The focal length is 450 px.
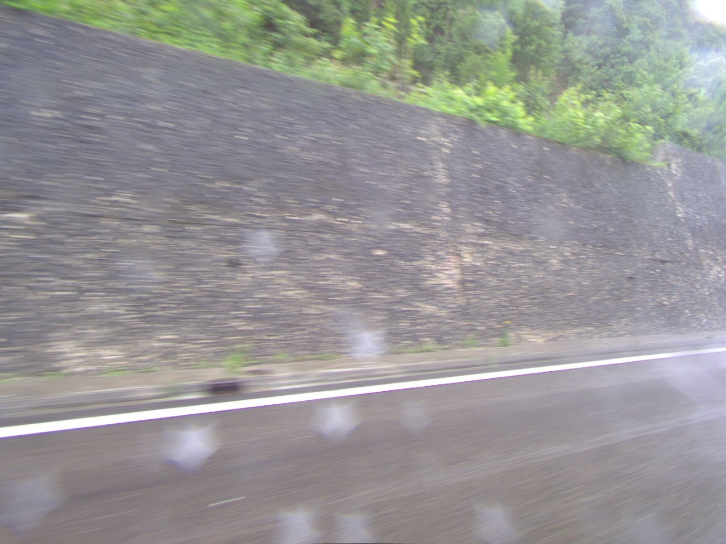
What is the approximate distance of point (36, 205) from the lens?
6.03m

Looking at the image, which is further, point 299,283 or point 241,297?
point 299,283

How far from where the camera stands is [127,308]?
6.19 metres

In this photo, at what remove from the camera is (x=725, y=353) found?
28.9 feet

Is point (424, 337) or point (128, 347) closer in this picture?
point (128, 347)

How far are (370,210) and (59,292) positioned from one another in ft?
16.9

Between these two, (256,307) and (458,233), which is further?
(458,233)

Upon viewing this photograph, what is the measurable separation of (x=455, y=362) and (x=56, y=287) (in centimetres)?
601

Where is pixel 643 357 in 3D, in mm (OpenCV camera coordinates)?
(5007, 1475, 7949)

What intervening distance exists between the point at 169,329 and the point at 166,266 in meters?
0.89

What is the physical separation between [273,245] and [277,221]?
455mm

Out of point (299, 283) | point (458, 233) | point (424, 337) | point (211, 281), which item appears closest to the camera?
point (211, 281)

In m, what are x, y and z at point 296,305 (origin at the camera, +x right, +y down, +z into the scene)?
(-1.10, 0.53, 7.33)

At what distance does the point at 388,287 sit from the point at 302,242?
70.1 inches

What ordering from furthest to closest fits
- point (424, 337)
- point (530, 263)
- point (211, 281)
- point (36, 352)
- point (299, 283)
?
point (530, 263)
point (424, 337)
point (299, 283)
point (211, 281)
point (36, 352)

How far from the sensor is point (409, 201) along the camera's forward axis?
30.2ft

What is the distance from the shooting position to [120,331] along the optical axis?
605 cm

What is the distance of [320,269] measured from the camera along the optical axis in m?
7.74

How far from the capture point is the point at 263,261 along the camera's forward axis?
7301 millimetres

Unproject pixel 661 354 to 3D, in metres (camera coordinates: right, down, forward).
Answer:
(5.44, 1.45, 8.13)

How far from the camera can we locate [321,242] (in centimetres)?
791

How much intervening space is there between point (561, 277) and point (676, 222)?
6.77 meters

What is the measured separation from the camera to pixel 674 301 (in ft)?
42.7
